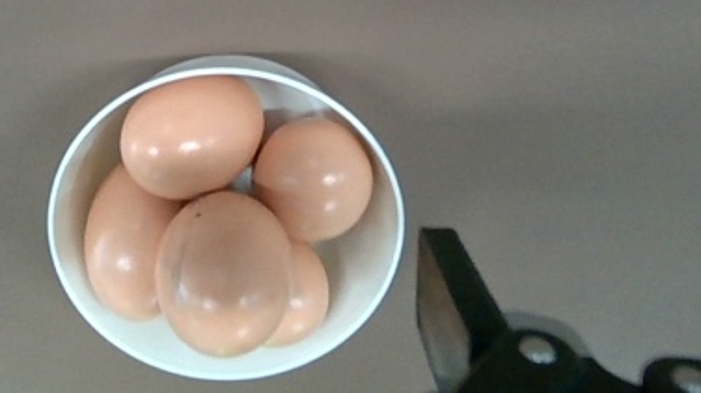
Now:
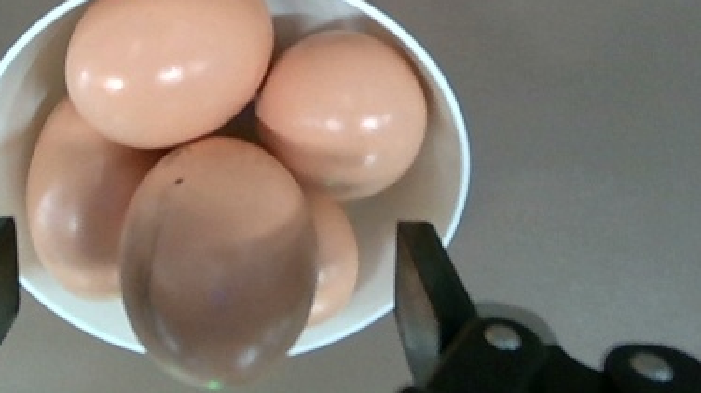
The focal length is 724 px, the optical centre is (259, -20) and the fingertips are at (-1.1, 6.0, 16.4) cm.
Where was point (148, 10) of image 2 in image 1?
[176, 101]
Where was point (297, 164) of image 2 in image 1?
[280, 211]
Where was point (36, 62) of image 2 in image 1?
[97, 141]
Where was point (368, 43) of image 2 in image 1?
[331, 127]
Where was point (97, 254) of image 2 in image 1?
[138, 282]
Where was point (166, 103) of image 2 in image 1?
[188, 166]
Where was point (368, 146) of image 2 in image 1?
[329, 199]
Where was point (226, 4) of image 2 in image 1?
[230, 98]
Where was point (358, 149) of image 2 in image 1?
[322, 201]
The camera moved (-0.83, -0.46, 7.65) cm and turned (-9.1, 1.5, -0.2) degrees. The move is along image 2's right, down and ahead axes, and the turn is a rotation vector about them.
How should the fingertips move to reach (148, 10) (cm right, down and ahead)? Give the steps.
In image 1: (176, 101)
Lens distortion: small
Without the rotation = (176, 101) rotated by (9.1, -1.5, 0.2) degrees = (158, -15)
Shift in y = -15 − 10 = -25 px
Pixels from centre = -15 − (-20) = 5 px
Depth = (focal length × move down − pixels from centre × move ahead) / shift = (724 × (-0.46) − 5 × 7.65) / (-25) = (-333.04 − 38.25) / (-25) = -371.29 / (-25) = 14.9 cm
Right of the camera = (x − centre x) × depth / focal length = (148 − 259) × 14.9 / 724 = -2.3 cm
Down from the camera = (y − centre y) × depth / focal length = (10 − (-20)) × 14.9 / 724 = 0.6 cm
From the fingertips = (right, down, depth) − fingertips = (-2.3, 0.6, 14.9) − (-1.1, 6.0, 16.4) = (-1.2, -5.4, -1.5) cm
Between the fingers? no
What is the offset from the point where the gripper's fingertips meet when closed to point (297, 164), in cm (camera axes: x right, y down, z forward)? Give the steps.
In image 1: (280, 211)
Lens distortion: small
Without the rotation = (280, 211) rotated by (9.1, -1.5, 0.2) degrees = (260, 89)
Shift in y = 89 − 164 = -75 px
Pixels from centre = 89 − (-20) = 109 px
Depth = (focal length × move down − pixels from centre × move ahead) / shift = (724 × (-0.46) − 109 × 7.65) / (-75) = (-333.04 − 833.85) / (-75) = -1166.89 / (-75) = 15.6 cm
Right of the camera = (x − centre x) × depth / focal length = (297 − 259) × 15.6 / 724 = 0.8 cm
Down from the camera = (y − centre y) × depth / focal length = (164 − (-20)) × 15.6 / 724 = 4.0 cm
From the fingertips = (right, down, depth) − fingertips = (0.8, 4.0, 15.6) − (-1.1, 6.0, 16.4) = (1.9, -2.0, -0.8) cm
Between the fingers? no
